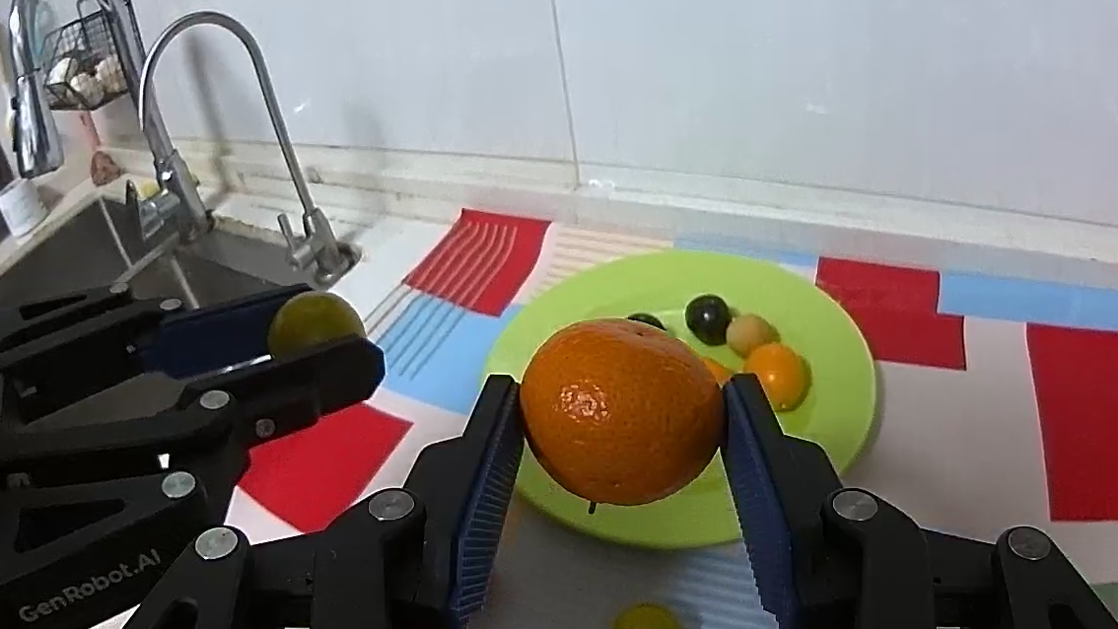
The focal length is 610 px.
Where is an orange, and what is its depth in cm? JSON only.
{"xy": [620, 404], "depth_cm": 10.4}
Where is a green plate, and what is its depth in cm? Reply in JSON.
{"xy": [659, 285], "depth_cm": 39.9}
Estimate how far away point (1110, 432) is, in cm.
25.2
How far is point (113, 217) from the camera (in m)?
0.684
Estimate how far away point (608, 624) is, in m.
0.223
